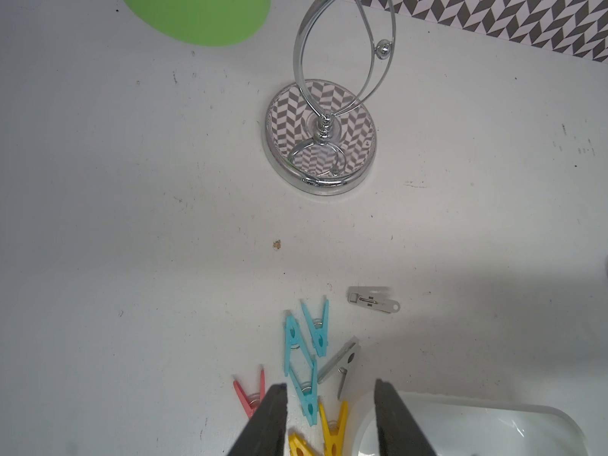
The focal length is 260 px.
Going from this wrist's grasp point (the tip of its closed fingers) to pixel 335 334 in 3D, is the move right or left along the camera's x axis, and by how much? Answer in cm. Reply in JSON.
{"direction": "right", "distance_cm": 3.4}

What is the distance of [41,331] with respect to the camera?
247mm

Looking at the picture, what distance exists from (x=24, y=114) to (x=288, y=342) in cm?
38.2

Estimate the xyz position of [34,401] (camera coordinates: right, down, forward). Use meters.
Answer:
(-0.242, 0.146, 0.231)

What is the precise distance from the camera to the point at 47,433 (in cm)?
22.6

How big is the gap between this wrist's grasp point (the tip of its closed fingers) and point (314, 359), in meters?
0.195

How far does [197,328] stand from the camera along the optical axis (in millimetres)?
266

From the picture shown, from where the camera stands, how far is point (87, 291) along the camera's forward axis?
0.262 meters

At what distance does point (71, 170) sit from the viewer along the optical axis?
29.5 cm

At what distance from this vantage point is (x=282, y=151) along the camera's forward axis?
0.321 metres

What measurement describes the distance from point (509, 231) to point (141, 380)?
494 mm

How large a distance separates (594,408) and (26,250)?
0.692 metres

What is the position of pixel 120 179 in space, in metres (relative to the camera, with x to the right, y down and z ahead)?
(-0.207, -0.051, 0.300)

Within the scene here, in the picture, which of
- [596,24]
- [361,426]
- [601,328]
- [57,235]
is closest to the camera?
[361,426]

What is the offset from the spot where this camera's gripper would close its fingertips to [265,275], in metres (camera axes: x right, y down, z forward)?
(-0.046, -0.003, 0.200)

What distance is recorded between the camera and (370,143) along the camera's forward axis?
1.122 ft

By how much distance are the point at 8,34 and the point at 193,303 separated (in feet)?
1.248

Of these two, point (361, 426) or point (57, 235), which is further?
point (57, 235)

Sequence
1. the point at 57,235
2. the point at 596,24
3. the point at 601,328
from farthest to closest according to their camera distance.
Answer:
1. the point at 596,24
2. the point at 601,328
3. the point at 57,235

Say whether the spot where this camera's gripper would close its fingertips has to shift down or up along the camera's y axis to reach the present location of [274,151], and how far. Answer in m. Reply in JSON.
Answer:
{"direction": "up", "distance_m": 0.142}

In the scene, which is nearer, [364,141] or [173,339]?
[173,339]

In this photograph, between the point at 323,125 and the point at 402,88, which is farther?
the point at 402,88

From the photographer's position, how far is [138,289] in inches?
10.61

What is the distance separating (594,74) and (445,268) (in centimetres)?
55.9

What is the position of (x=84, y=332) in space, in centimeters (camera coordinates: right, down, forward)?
(-21.3, 9.6, 25.2)

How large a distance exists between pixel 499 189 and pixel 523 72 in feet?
0.841

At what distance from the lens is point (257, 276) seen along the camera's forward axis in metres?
0.291
